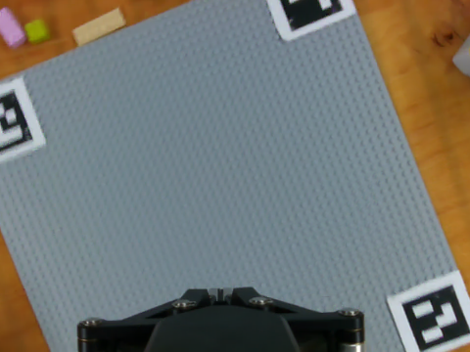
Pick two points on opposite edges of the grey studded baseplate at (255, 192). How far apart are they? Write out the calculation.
Physical size ≈ 38.5 cm
Edge pixels: (23, 283), (404, 134)
Apparent size = √((404 − 23)² + (283 − 134)²) = 409 px
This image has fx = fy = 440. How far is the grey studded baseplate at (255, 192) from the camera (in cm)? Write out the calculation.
Distance from the camera = focal length × physical size / apparent size = 440 × 38.5 / 409 = 41.4 cm
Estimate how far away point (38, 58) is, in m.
0.42
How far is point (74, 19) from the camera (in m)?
0.42
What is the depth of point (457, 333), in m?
0.41
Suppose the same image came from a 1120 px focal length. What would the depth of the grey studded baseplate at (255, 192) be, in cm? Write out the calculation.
Distance from the camera = focal length × physical size / apparent size = 1120 × 38.5 / 409 = 105.4 cm
